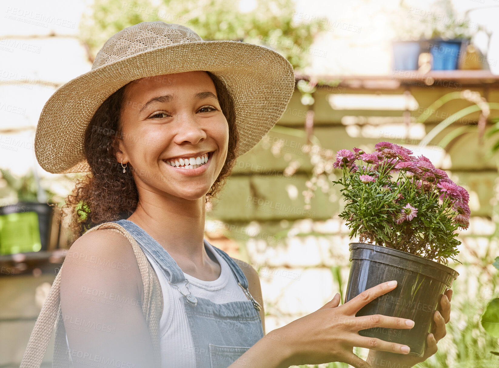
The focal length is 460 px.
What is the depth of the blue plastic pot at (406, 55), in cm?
347.3
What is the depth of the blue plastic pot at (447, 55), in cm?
342.4
